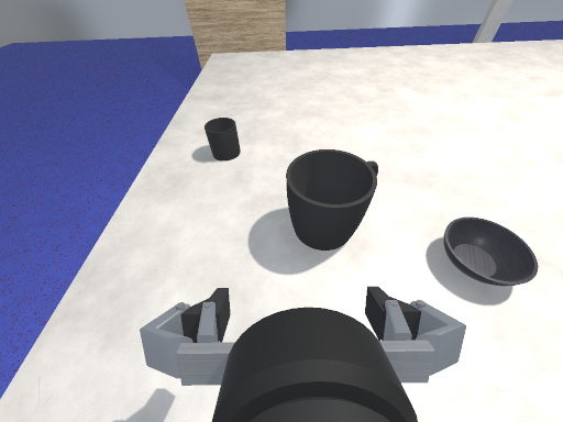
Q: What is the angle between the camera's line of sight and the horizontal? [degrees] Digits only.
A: 48
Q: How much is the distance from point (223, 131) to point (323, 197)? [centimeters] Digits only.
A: 20.3
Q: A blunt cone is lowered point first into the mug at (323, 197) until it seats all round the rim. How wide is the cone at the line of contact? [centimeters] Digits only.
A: 8.9
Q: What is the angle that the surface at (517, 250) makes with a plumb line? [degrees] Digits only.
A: 22
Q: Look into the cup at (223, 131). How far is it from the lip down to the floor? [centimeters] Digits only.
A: 5.5
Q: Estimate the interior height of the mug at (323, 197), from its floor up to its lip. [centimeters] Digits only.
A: 8.6
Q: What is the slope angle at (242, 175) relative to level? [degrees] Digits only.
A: 0
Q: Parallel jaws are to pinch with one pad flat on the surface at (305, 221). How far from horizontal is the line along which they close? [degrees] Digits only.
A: 4
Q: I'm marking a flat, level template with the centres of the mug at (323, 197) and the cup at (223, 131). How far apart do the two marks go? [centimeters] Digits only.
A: 24.4
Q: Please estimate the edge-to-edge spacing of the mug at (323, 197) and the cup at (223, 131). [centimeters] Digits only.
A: 16.9
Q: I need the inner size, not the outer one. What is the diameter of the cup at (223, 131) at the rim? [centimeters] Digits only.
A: 4.7
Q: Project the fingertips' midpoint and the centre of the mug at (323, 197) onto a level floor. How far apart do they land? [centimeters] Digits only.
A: 15.0
